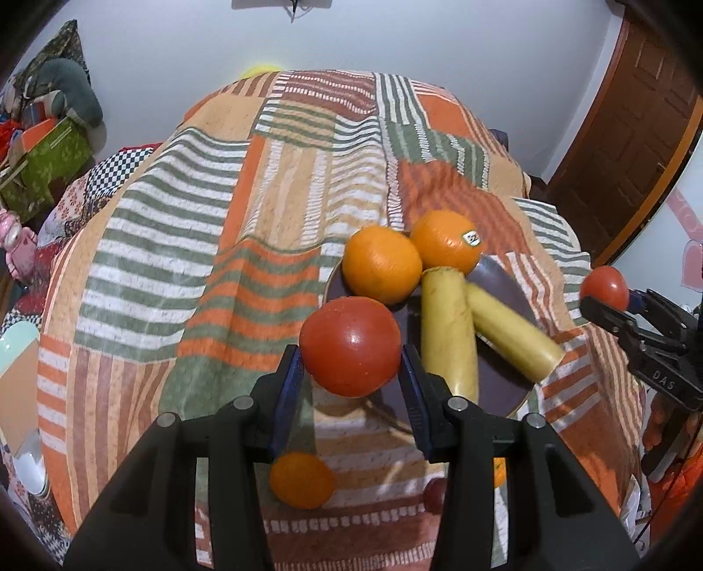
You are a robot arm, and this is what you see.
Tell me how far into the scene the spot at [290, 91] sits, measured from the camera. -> approximately 36 centimetres
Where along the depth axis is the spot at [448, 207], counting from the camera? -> approximately 31 centimetres
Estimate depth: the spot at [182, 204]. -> approximately 23 centimetres
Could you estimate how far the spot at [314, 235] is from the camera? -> approximately 25 centimetres
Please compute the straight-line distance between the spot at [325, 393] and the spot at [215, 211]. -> approximately 21 centimetres
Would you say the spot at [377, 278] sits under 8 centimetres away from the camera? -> no
